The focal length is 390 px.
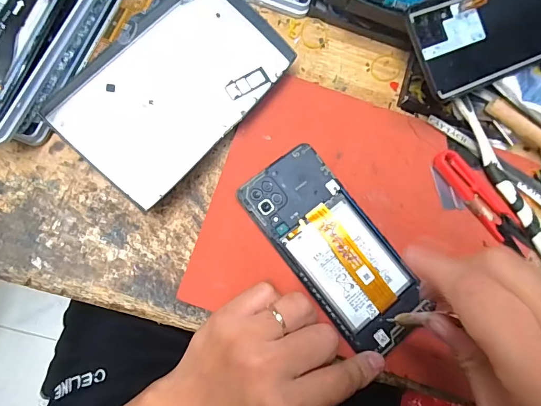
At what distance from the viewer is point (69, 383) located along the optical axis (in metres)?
0.420

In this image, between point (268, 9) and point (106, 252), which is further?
point (268, 9)

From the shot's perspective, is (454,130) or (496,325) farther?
(454,130)

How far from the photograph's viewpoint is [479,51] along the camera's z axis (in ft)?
1.056

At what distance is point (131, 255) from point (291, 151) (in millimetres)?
147

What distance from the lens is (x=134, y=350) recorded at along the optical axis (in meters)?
0.440

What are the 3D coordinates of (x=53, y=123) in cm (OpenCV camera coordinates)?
(-15.2, -5.5, 25.4)

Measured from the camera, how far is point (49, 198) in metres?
0.275

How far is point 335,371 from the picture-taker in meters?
0.255

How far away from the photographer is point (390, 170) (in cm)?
33.3

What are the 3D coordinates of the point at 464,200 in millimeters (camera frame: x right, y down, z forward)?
(153, -2, 334)

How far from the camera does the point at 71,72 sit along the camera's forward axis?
0.286 metres

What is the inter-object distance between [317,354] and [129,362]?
0.282m

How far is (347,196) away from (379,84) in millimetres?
113

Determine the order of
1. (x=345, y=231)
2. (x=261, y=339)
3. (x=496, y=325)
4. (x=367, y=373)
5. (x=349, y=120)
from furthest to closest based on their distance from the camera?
(x=349, y=120)
(x=345, y=231)
(x=367, y=373)
(x=261, y=339)
(x=496, y=325)

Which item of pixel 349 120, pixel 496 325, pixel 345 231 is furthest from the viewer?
pixel 349 120

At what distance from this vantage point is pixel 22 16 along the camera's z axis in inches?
9.87

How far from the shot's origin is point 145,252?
0.283 metres

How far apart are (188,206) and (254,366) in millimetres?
126

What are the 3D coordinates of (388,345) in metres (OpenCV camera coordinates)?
(0.083, 0.103, 0.293)

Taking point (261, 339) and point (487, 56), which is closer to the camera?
point (261, 339)

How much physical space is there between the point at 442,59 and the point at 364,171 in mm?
100

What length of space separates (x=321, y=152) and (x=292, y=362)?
0.162 m
